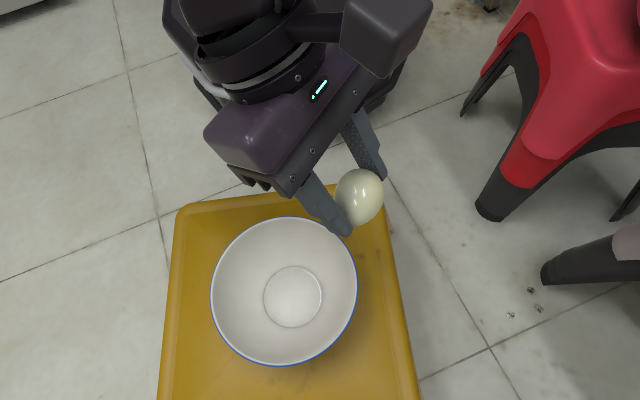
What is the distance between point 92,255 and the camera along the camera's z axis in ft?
2.50

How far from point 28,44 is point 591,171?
1587 millimetres

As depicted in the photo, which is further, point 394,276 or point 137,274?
point 137,274

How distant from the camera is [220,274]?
1.219ft

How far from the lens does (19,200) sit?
2.782 feet

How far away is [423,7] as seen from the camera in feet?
0.39

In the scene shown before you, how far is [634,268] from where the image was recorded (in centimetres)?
45.0

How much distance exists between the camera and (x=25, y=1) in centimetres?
112.2

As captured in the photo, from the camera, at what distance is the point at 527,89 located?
1.777ft

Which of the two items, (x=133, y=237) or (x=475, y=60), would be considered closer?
(x=133, y=237)

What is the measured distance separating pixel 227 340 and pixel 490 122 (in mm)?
735

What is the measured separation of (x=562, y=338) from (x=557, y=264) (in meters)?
0.13

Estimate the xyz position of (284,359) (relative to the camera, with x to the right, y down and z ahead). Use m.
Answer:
(-0.034, 0.152, 0.337)

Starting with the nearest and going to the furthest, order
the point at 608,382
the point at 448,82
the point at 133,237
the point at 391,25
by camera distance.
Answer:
the point at 391,25, the point at 608,382, the point at 133,237, the point at 448,82

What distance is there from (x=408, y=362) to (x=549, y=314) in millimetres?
394

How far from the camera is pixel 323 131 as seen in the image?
210mm

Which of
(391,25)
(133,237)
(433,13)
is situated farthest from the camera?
(433,13)

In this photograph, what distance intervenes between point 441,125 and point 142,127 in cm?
74.3

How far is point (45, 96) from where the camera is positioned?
1.00 metres

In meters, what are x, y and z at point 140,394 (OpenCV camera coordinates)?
(-0.320, 0.347, 0.629)

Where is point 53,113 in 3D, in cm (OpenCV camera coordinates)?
(-72.9, -23.7, 96.6)

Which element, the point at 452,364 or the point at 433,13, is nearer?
the point at 452,364

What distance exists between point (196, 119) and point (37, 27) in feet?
2.44
